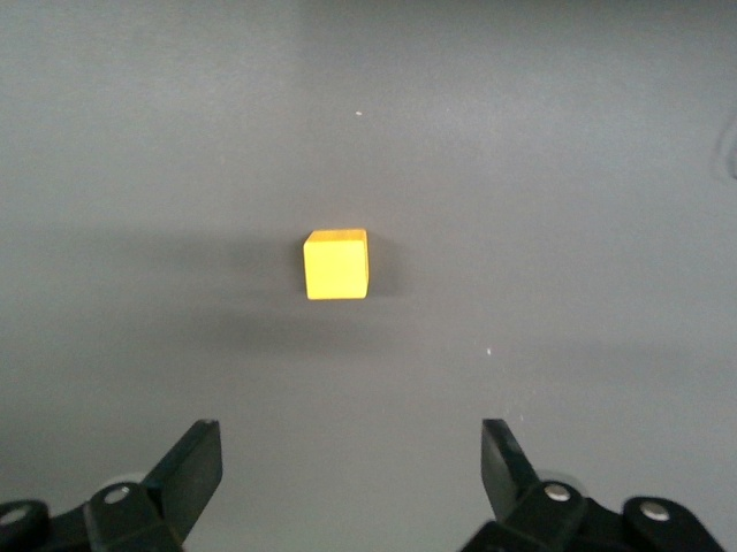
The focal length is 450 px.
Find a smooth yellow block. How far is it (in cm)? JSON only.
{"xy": [336, 253], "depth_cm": 36.4}
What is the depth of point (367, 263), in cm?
41.4
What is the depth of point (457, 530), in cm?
51.0
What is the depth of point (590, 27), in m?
0.362
